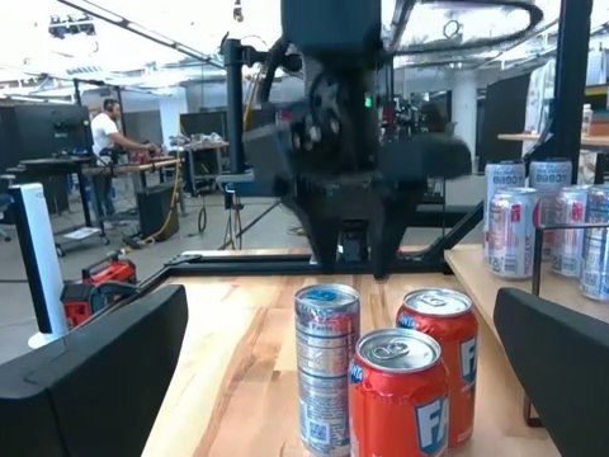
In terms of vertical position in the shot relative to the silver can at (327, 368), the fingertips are further up.
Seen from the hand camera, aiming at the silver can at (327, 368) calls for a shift down.
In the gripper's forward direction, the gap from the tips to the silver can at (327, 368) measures 6.5 inches.
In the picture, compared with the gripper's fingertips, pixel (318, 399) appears lower.
